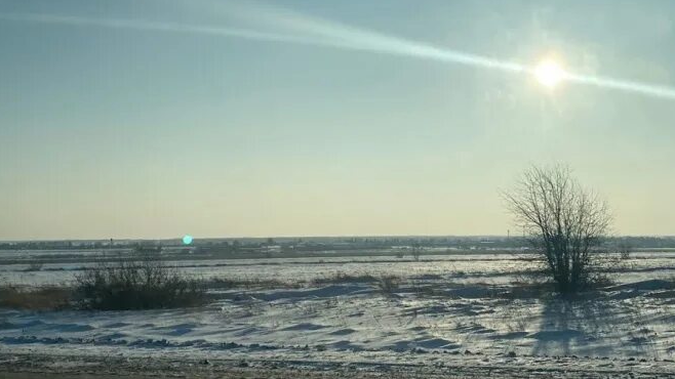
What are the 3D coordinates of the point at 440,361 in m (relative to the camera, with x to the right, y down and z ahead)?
(2.05, 3.42, 14.86)

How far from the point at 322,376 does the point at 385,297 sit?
18.7m

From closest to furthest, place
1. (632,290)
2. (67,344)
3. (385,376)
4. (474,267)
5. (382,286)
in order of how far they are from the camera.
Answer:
(385,376), (67,344), (632,290), (382,286), (474,267)

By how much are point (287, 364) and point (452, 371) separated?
3.39 meters

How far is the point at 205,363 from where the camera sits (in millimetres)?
15259

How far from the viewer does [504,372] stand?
523 inches

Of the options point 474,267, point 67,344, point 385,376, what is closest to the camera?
point 385,376

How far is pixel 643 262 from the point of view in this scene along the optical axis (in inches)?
2602

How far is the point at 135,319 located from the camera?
1023 inches

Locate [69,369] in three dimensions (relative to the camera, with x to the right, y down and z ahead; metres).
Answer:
(-5.21, 3.51, 14.71)

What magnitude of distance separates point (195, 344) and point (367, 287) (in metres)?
20.0

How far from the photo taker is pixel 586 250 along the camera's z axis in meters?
33.1

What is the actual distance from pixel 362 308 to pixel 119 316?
8805 mm

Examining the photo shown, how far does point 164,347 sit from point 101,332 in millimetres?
5000

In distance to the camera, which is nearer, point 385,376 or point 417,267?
point 385,376

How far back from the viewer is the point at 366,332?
20.6 m

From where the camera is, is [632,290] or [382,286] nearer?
[632,290]

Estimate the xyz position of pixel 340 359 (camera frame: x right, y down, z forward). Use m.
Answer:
(0.06, 3.53, 15.56)

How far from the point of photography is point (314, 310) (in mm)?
27068

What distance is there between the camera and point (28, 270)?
69.2m

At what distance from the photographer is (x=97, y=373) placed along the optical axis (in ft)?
46.2

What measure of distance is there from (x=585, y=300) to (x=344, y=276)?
71.9ft

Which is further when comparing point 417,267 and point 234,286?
point 417,267
